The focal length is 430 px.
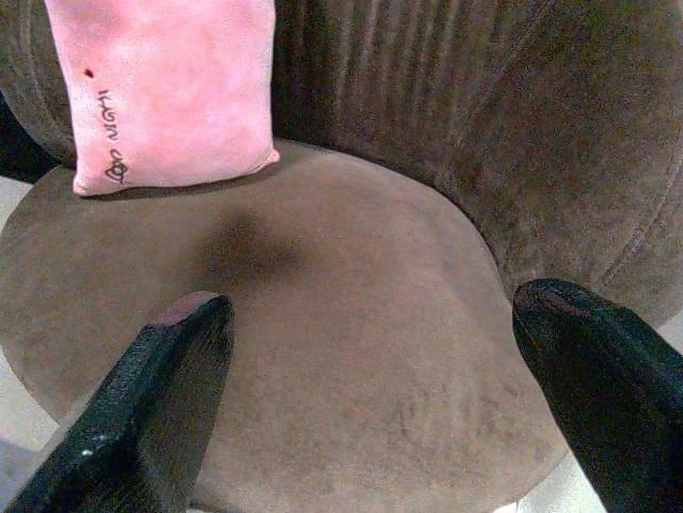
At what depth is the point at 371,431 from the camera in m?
0.41

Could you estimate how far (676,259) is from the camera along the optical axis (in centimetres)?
36.1

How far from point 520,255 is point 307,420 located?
0.986 ft

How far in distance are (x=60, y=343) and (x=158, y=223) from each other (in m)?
0.17

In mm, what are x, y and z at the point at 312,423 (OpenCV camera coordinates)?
(-26, 163, 403)

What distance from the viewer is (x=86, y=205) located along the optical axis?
1.818 feet

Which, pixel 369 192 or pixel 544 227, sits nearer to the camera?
pixel 544 227

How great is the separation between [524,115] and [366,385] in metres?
0.36

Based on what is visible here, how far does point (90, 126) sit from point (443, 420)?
0.52m

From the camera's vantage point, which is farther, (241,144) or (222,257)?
(241,144)

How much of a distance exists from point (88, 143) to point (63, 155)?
12.4 centimetres

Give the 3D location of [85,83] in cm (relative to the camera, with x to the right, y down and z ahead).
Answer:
(-28.7, -18.8, 48.5)

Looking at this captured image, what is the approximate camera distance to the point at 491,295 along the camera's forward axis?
1.739 feet

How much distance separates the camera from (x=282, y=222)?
0.55m

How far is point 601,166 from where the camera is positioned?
41.2cm

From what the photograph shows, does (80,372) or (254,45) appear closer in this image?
(80,372)

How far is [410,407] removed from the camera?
420 millimetres

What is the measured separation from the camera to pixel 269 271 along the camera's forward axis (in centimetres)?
49.6

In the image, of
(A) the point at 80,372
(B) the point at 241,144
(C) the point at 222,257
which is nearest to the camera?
(A) the point at 80,372

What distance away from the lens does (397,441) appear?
403mm

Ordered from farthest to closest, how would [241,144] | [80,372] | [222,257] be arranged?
[241,144] > [222,257] > [80,372]

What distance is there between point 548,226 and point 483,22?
0.876ft

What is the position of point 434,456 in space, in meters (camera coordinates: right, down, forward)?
(0.089, 0.195, 0.403)
